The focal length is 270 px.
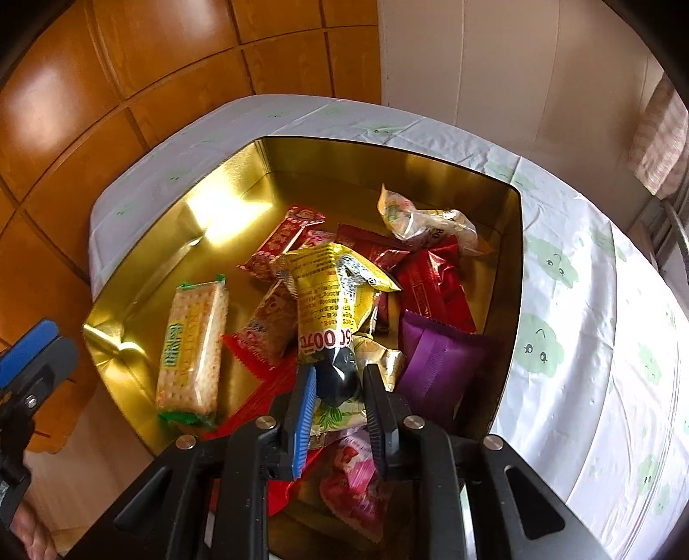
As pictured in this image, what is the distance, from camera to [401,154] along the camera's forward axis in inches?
7.90

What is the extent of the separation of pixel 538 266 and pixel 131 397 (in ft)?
1.133

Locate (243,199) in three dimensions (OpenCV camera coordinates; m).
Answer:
(-0.105, -0.113, 0.267)

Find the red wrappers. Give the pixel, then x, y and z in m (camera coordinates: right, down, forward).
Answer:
(435, 280), at (0.062, -0.013, 0.161)

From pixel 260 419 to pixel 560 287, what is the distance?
0.246 metres

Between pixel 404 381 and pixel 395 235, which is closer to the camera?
pixel 404 381

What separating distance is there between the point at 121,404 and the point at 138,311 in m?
0.117

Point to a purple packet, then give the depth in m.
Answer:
(439, 366), 0.124 m

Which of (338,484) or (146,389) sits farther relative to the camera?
(146,389)

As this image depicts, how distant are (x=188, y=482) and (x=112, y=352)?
0.686ft

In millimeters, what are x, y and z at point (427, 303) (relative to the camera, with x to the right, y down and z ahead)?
(55, 1, 156)

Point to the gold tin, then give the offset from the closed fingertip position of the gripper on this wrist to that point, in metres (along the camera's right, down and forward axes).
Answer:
(142, 276), offset (-0.185, -0.060, 0.070)

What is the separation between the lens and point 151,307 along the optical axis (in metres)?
0.204

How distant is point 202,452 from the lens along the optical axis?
0.066 meters

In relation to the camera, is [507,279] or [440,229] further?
[440,229]

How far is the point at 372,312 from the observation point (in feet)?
0.479

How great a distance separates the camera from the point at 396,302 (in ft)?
0.544

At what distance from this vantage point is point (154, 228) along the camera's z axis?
19.3cm

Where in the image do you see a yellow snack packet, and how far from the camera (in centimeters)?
(334,297), 12.8 centimeters

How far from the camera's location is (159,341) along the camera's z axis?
188mm

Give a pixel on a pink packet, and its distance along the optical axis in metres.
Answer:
(355, 483), 0.102 metres

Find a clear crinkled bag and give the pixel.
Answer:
[424, 220]

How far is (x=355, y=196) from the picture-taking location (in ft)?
0.798
